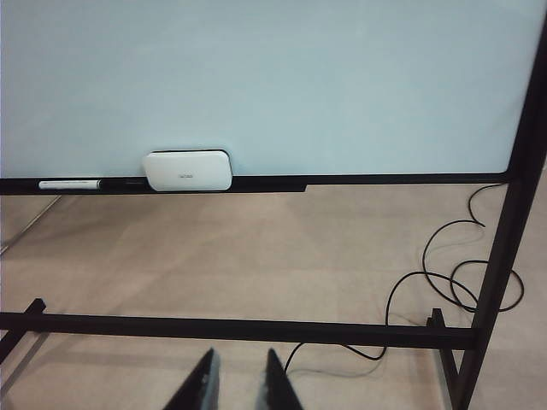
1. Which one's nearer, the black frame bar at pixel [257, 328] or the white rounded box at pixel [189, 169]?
white rounded box
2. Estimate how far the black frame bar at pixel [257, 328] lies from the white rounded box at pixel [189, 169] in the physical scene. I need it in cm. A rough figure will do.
38
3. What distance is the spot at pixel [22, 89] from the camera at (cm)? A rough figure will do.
56
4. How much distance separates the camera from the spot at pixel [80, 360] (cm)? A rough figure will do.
117
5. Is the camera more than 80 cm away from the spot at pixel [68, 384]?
yes
